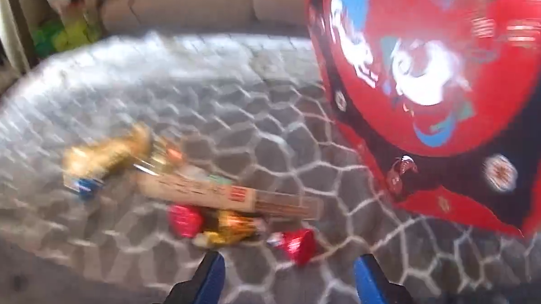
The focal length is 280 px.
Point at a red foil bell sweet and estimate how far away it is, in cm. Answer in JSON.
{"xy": [298, 244], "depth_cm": 15.1}
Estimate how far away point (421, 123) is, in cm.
13.8
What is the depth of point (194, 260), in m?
0.159
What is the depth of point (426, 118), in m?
0.133
